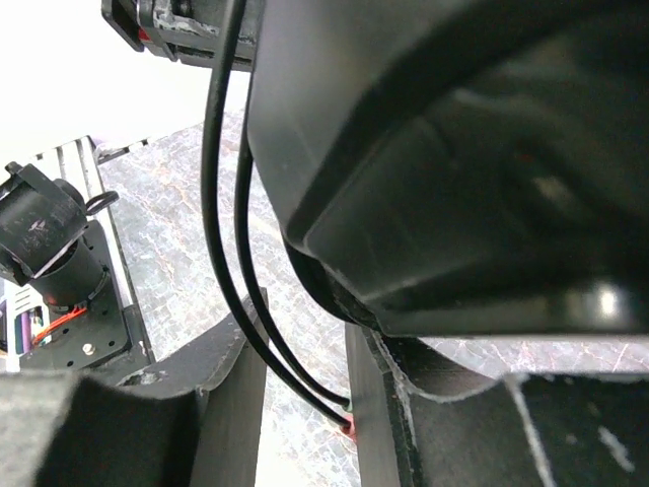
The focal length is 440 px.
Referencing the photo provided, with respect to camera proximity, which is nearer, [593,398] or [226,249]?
[593,398]

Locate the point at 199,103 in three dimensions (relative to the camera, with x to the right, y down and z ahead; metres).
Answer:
(-0.208, -0.231, 0.718)

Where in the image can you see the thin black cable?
[222, 275]

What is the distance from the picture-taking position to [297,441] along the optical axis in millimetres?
340

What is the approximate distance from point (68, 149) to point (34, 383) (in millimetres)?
732

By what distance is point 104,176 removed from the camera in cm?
59.6

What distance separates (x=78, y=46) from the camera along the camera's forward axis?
1.907 feet

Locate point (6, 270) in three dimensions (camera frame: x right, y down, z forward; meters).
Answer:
(-0.263, 0.022, 0.351)

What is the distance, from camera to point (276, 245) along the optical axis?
0.475m

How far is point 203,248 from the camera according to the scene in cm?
48.4

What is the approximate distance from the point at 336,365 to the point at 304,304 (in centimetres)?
7.0

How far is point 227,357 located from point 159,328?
37.2cm

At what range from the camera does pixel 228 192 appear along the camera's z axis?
54.2 cm

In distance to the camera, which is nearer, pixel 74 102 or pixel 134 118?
pixel 74 102

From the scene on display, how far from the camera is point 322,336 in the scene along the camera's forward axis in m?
0.398

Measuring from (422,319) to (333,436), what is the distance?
0.300m

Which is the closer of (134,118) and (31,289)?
(31,289)

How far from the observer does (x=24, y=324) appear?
0.446m
